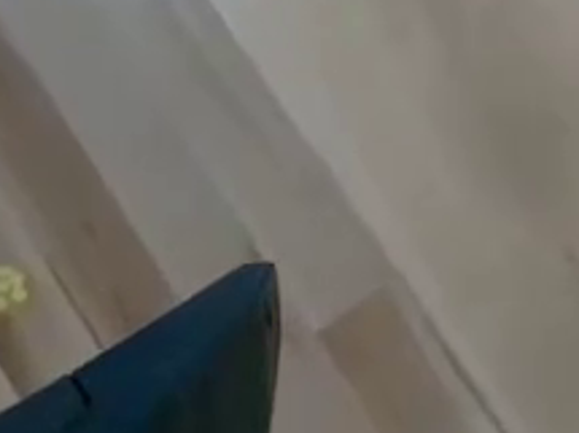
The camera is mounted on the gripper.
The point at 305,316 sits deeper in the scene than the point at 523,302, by 162 mm.
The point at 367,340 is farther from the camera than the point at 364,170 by 146 mm.
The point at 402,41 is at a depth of 253 mm.
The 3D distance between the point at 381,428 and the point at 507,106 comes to 200 mm.
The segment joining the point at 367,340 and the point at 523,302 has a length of 162 mm.
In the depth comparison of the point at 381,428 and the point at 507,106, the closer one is the point at 507,106.
